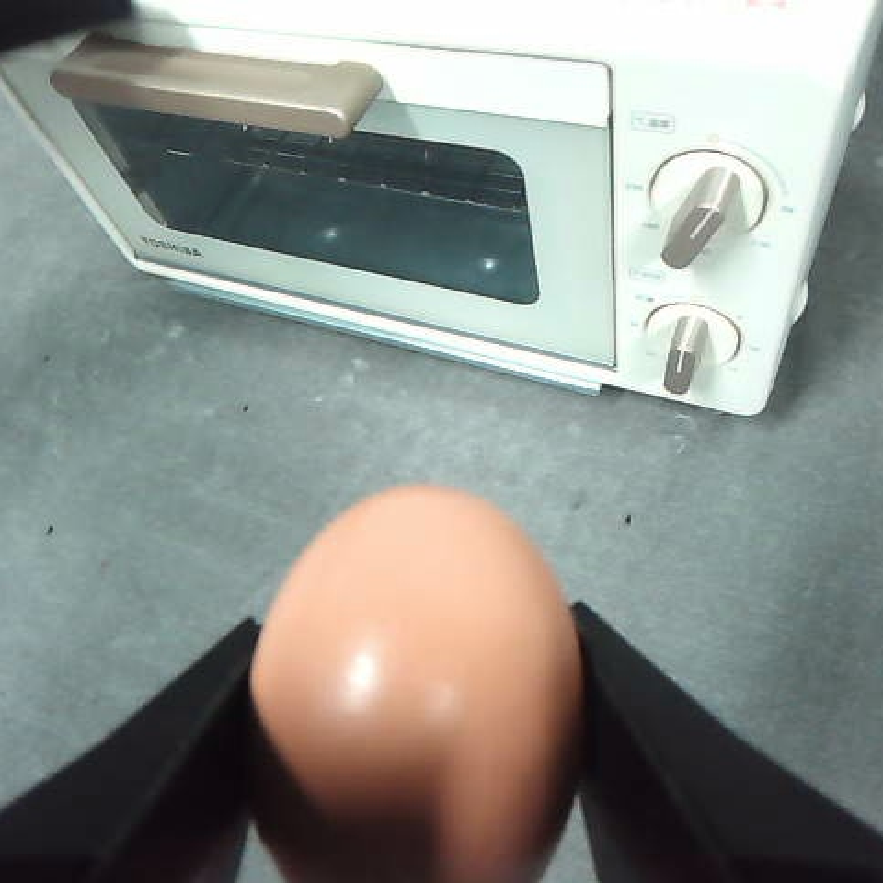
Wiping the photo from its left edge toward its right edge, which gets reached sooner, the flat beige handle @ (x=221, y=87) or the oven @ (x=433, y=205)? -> the flat beige handle
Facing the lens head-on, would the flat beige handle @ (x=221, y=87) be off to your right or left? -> right
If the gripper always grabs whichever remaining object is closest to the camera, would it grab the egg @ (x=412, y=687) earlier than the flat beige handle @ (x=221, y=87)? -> yes
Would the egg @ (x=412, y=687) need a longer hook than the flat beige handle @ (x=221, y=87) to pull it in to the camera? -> no
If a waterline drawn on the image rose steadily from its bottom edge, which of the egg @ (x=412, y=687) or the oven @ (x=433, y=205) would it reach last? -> the oven
